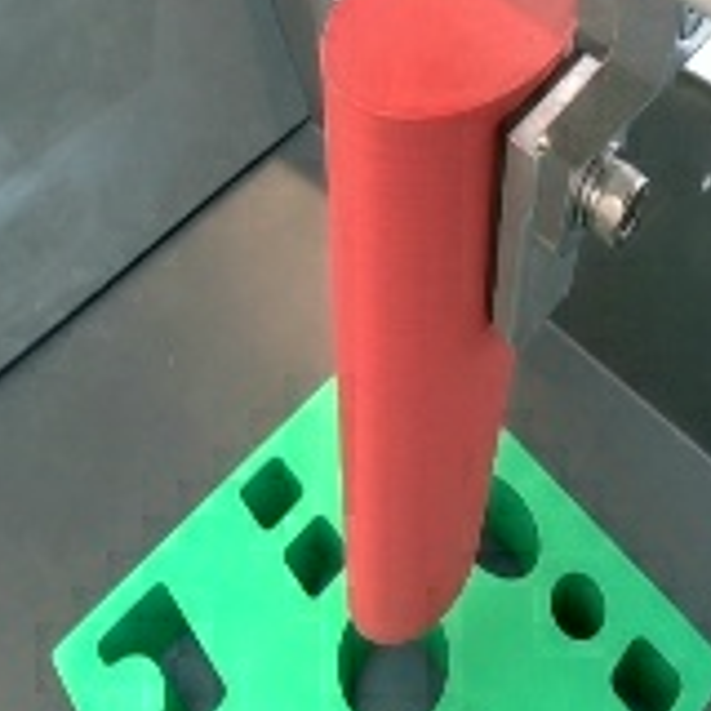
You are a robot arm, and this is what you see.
Q1. How much distance separates the camera from point x=206, y=548?
A1. Point x=206, y=548 lies at roughly 363 mm from the camera.

Q2. For this image, determine the depth of point x=219, y=428.
A2. Measured from the camera, point x=219, y=428 is 459 mm away.

Q3. So which is further, point x=82, y=11 or point x=526, y=51?
A3. Of the two, point x=82, y=11 and point x=526, y=51, the farther is point x=82, y=11.

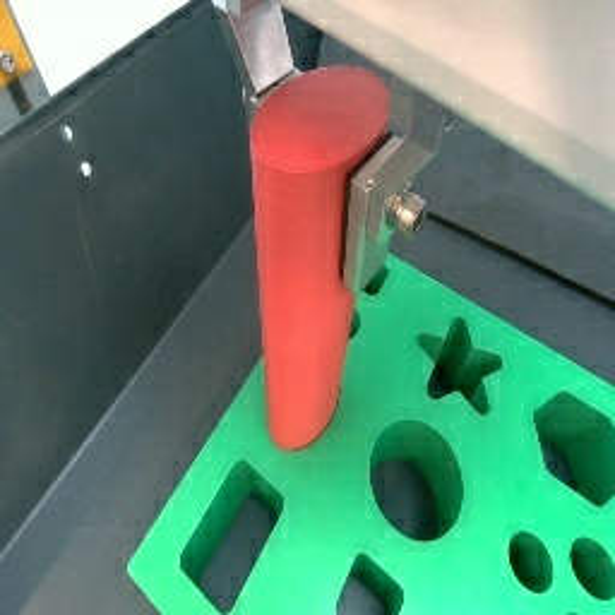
Q4. How much distance separates the camera from point x=460, y=270?
A4. Point x=460, y=270 lies at roughly 351 mm from the camera.

Q5. For this image, determine the depth of point x=532, y=70.
A5. Measured from the camera, point x=532, y=70 is 65 mm away.

Q6. So which is further, point x=522, y=73 or point x=361, y=474?
A6. Of the two, point x=522, y=73 and point x=361, y=474, the farther is point x=361, y=474.

